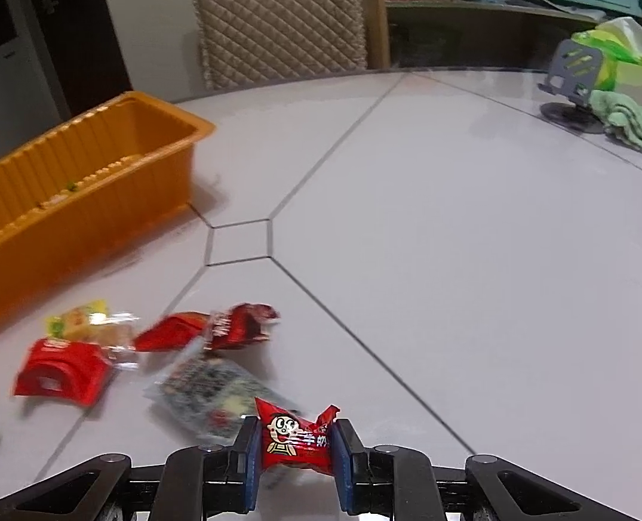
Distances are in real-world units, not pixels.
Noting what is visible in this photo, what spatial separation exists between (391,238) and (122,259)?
203 mm

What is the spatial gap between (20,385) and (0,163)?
11.70 inches

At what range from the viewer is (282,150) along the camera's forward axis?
428mm

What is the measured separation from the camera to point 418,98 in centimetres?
51.3

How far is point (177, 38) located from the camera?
1.264 meters

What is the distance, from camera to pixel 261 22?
104.6 cm

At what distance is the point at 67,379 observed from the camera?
212mm

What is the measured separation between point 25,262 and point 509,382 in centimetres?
33.1

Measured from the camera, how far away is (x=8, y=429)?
0.211 m

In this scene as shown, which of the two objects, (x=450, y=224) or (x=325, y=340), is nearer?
(x=325, y=340)

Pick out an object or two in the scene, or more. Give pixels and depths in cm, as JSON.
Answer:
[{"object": "loose snack packets", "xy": [202, 363], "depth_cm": 20.9}]

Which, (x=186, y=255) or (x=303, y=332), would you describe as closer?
(x=303, y=332)

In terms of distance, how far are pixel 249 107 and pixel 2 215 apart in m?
0.323

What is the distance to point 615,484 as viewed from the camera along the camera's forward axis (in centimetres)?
15.9

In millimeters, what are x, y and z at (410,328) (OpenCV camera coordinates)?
(51, 37, 246)

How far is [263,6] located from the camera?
40.30 inches

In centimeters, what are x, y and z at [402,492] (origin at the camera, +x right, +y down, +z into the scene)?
(1.5, 4.2, 7.3)

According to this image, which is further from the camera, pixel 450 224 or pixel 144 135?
pixel 144 135
